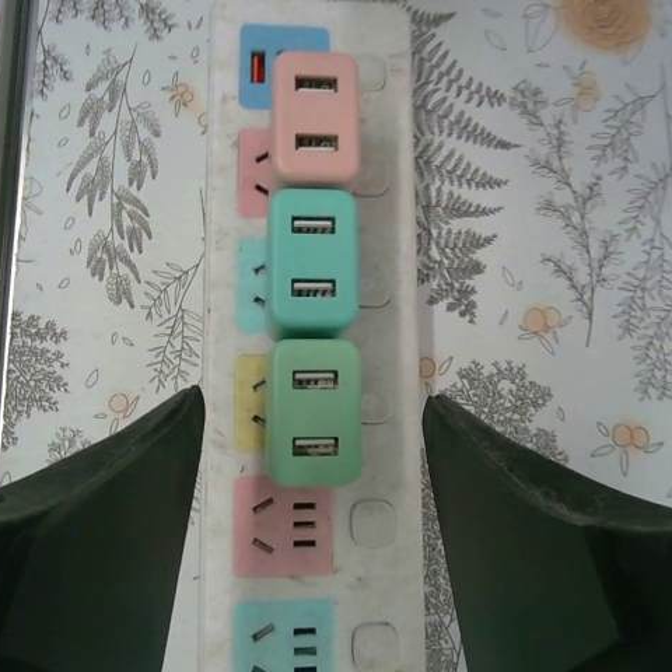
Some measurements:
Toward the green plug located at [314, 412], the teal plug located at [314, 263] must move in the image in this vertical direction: down.
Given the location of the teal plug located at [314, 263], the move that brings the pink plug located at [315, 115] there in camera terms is 0.0 cm to the left, 4.3 cm down and 0.4 cm back.
